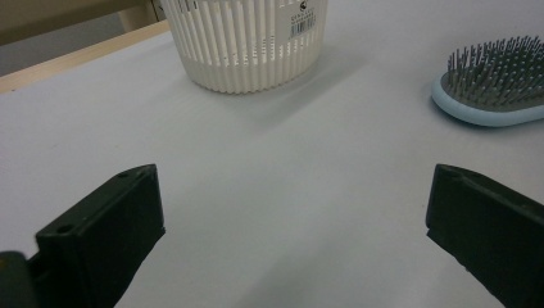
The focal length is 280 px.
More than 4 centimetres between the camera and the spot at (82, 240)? Yes.
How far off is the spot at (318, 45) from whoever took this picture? I'd estimate 26.9 centimetres.
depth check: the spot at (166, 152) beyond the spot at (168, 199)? Yes.
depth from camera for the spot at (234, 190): 19.0 centimetres from the camera.
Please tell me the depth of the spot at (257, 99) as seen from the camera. I'd estimate 26.0 centimetres.
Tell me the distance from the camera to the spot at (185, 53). Around 24.9 centimetres.
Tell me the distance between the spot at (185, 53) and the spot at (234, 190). Straight line: 14.0 centimetres.
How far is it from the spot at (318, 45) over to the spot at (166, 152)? I'd say 17.3 centimetres.
